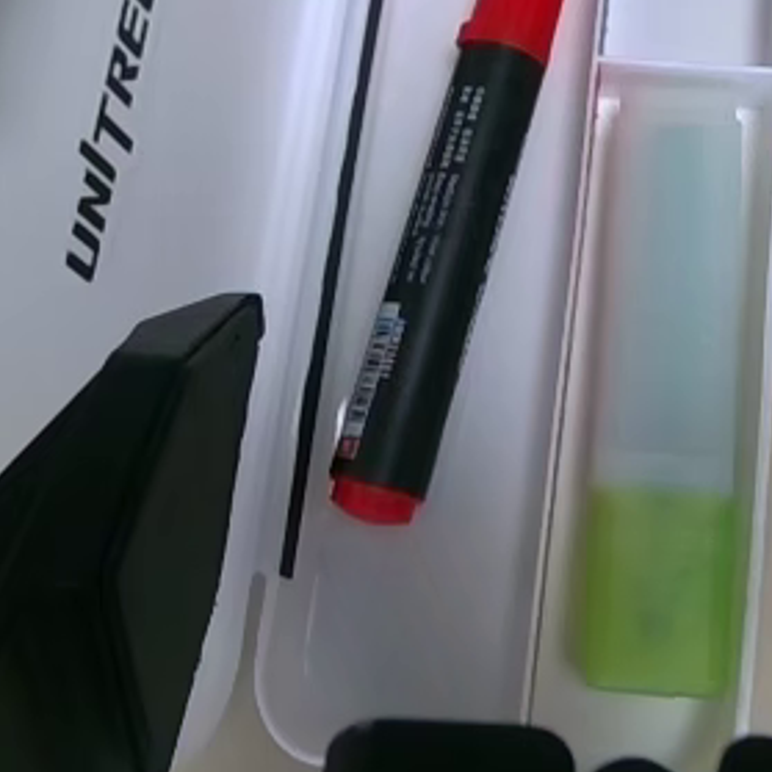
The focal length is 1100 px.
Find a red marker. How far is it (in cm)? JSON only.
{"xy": [449, 258], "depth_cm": 20.3}
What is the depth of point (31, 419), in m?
0.16
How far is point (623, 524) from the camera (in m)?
0.20
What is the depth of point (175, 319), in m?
0.11
